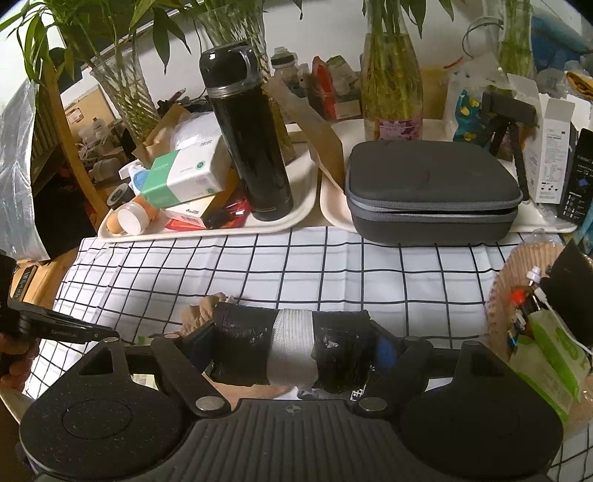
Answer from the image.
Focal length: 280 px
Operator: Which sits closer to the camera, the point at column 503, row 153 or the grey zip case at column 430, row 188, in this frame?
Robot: grey zip case at column 430, row 188
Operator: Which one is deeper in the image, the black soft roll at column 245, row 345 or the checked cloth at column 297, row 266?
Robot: checked cloth
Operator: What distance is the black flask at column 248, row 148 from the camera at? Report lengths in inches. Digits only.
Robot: 11.9
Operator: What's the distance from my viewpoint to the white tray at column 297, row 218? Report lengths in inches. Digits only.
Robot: 14.2
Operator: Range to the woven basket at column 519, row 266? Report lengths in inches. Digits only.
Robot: 9.6
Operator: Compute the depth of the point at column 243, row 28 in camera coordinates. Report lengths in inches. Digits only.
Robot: 11.1
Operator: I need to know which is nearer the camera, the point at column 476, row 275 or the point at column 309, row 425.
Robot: point at column 309, row 425
